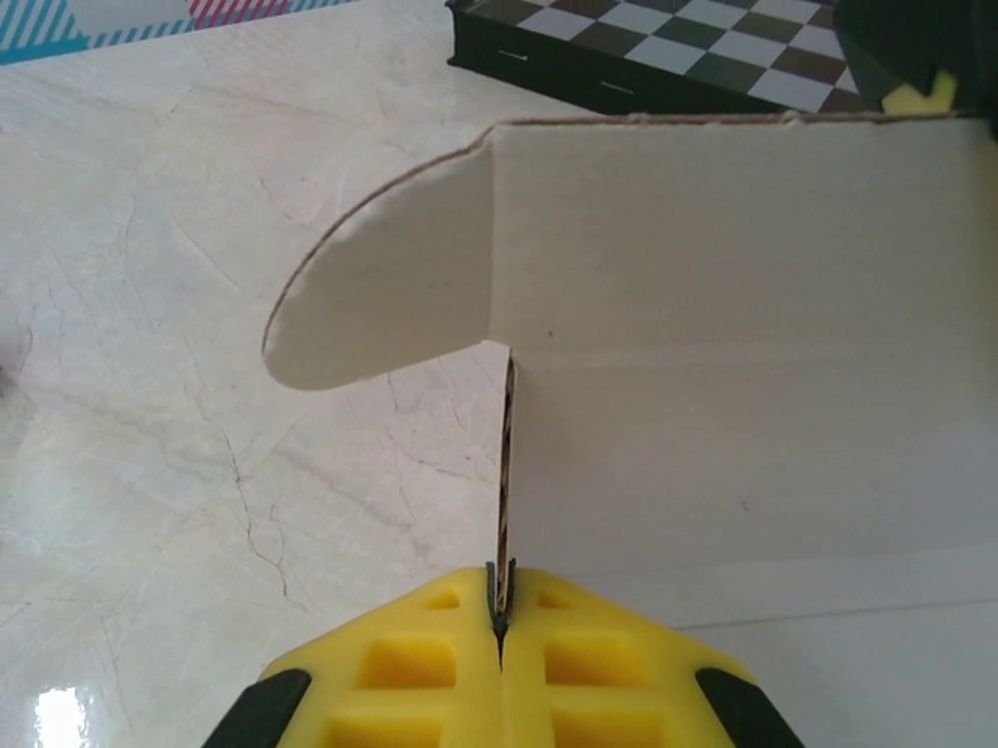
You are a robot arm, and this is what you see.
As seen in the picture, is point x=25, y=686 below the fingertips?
Yes.
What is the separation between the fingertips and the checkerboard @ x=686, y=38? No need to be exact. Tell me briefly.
42 centimetres from the fingertips.
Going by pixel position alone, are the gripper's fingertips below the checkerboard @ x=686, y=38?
Yes.
